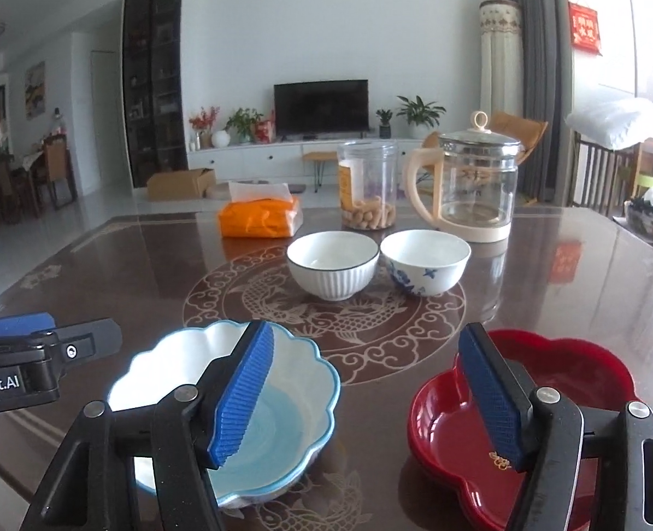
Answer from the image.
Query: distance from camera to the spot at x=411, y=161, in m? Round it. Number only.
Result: 0.54
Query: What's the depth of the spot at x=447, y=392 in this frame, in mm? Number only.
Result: 220
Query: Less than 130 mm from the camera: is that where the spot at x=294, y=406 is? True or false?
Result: false
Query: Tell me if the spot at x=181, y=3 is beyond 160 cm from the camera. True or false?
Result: true
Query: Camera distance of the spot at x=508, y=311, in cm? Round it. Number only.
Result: 36
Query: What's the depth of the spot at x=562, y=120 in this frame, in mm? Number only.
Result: 1926
